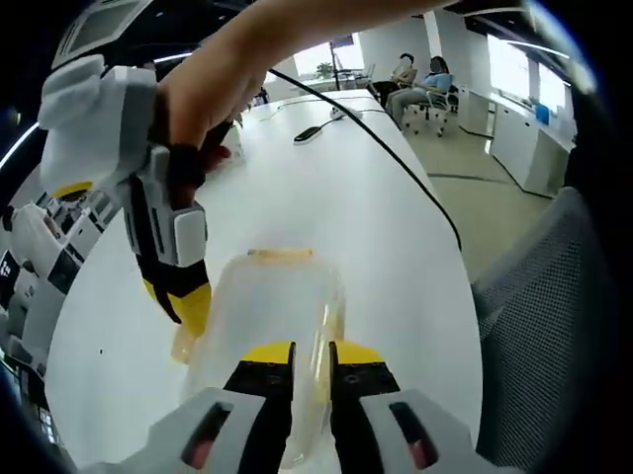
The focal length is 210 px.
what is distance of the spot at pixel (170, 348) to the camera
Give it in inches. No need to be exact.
It's about 8 in away.
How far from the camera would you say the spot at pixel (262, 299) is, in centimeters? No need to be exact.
It's about 24 cm away.
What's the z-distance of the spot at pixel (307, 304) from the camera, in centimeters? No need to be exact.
Looks like 23 cm.
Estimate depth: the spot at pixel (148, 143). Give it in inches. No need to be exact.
Depth: 3 in.
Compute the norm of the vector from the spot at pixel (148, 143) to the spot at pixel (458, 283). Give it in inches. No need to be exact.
approx 12 in
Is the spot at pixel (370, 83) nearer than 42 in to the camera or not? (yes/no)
no
